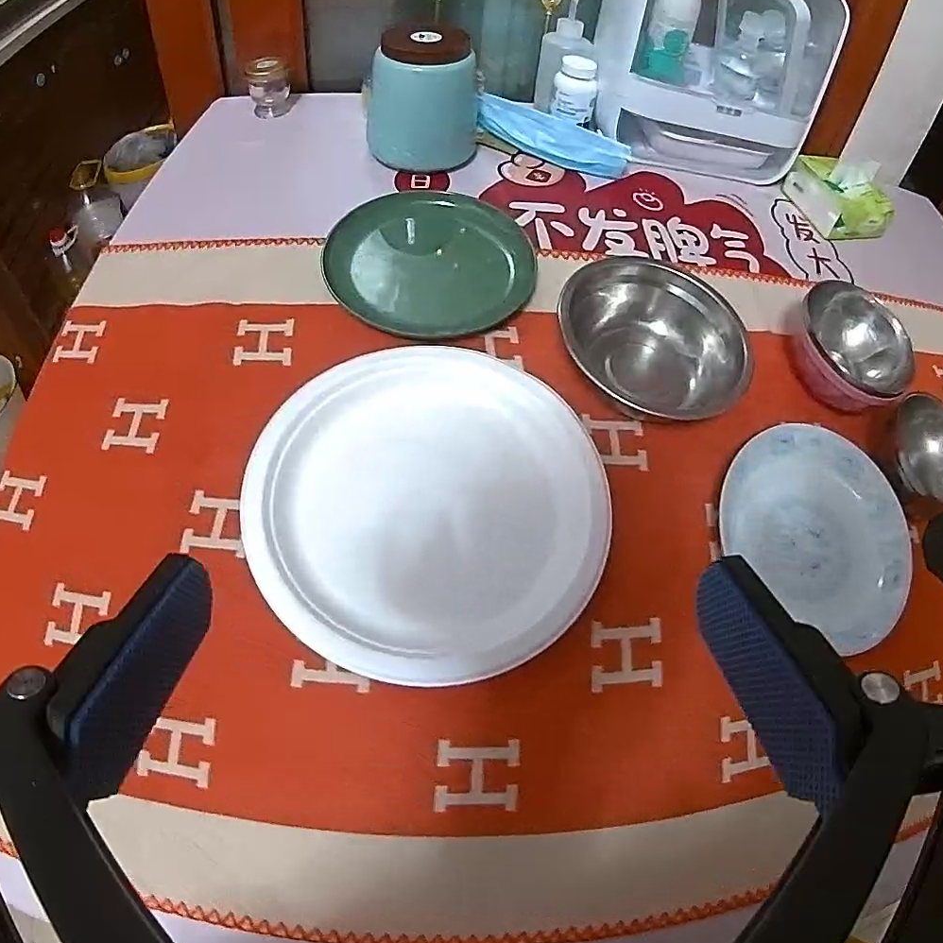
Please compute the straight-line distance between the large white plate @ <426, 517> and the tissue pack @ <840, 196>. Taking depth into account, the large white plate @ <426, 517> and the tissue pack are 596 mm apart.
The large white plate @ <426, 517> width? Side to side, the width of the large white plate @ <426, 517> is about 231 mm.
depth of the small steel bowl @ <936, 448> The estimated depth of the small steel bowl @ <936, 448> from the camera is 369 mm.
Which of the pale blue plate @ <816, 536> and the teal canister is at the front, depth-wise? In the comparison between the pale blue plate @ <816, 536> and the teal canister, the closer to the camera is the pale blue plate.
Tell me the width of the green plate @ <429, 264> in the real world. The real width of the green plate @ <429, 264> is roughly 179 mm.
